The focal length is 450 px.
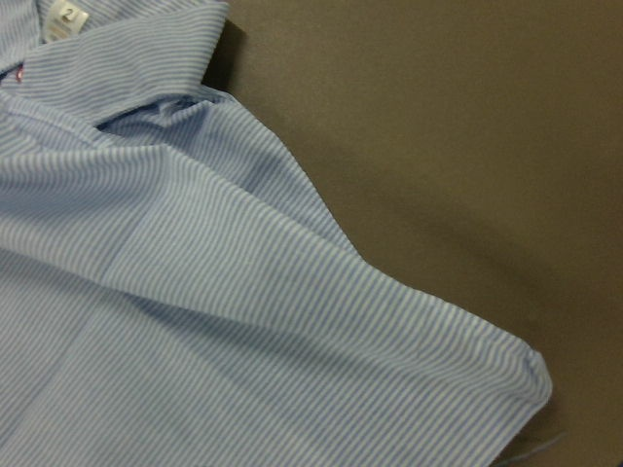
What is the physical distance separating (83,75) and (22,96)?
0.124 ft

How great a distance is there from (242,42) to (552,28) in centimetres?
13.4

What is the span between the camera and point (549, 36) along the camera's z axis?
0.601 ft

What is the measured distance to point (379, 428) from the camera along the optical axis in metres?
0.17

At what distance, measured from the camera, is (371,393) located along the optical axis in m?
0.17

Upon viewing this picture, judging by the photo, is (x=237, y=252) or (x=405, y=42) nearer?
(x=237, y=252)

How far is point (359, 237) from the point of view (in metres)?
0.19

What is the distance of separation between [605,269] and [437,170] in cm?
7.2

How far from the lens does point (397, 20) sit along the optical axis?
0.649 feet

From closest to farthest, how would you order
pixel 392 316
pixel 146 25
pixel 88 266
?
pixel 392 316
pixel 88 266
pixel 146 25

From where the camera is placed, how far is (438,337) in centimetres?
15.4

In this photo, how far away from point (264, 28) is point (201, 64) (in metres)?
0.04

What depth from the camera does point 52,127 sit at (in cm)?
21.7

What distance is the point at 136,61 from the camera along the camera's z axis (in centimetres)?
20.8

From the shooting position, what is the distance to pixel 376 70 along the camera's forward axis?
19.7 cm

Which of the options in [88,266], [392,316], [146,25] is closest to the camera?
[392,316]

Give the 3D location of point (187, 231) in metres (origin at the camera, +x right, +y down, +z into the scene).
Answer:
(-0.050, 0.000, 0.181)

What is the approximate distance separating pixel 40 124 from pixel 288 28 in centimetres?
12.9

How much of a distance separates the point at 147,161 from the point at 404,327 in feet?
0.39

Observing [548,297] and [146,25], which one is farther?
[146,25]

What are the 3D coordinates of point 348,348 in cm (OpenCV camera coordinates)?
(1.3, 4.4, 17.0)

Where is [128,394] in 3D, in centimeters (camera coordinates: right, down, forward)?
(-7.9, 7.0, 19.3)

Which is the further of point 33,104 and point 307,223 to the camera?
point 33,104
